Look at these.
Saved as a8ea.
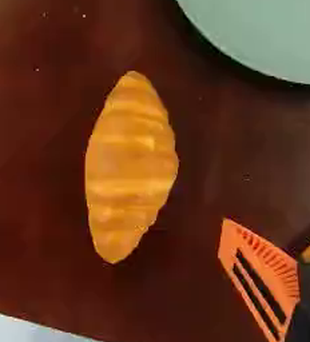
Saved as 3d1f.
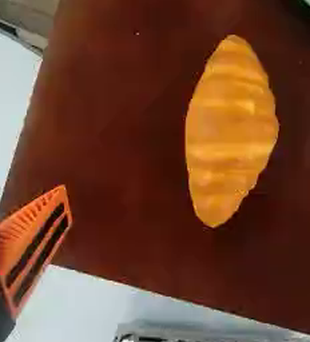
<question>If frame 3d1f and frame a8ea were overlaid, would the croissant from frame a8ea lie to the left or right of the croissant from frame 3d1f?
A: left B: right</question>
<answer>A</answer>
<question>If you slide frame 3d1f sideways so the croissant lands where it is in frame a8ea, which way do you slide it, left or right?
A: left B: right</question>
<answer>A</answer>
